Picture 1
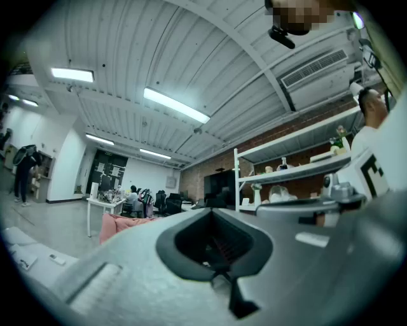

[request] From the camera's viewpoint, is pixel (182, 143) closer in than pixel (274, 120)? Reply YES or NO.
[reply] NO
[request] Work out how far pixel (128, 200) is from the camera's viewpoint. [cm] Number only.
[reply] 239
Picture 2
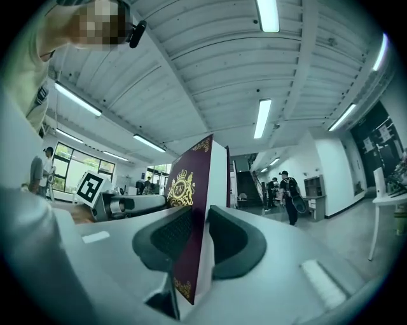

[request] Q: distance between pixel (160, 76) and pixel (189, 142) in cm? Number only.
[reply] 228
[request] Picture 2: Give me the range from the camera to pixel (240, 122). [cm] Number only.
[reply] 234
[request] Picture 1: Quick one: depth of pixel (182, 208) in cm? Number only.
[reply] 269
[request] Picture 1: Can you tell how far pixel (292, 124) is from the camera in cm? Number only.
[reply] 145
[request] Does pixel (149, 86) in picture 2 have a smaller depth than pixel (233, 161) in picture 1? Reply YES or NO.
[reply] YES
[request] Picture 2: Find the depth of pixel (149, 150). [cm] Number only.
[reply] 389
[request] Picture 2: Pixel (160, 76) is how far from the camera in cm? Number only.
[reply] 124
